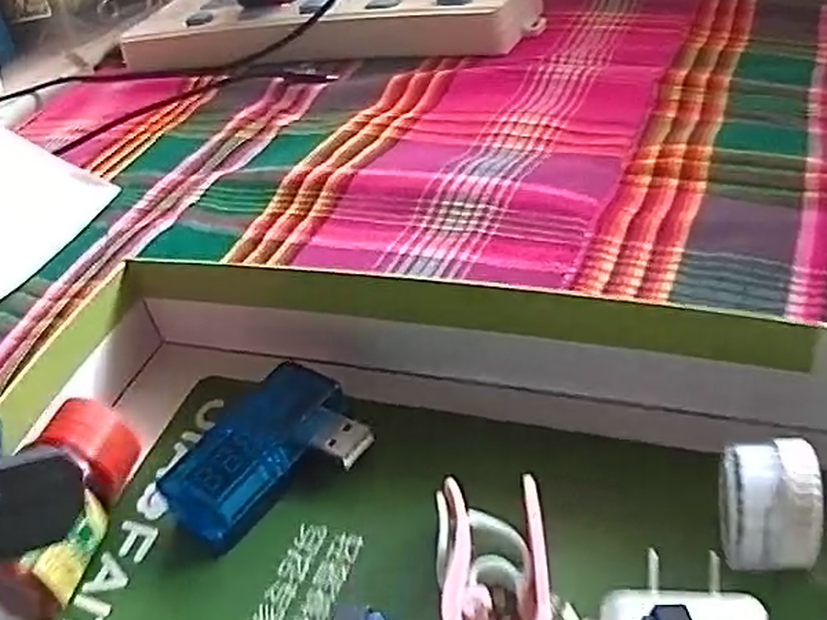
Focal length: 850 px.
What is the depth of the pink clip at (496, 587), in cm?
17.5
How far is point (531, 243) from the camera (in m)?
0.280
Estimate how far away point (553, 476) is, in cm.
20.9
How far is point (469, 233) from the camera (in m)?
0.289
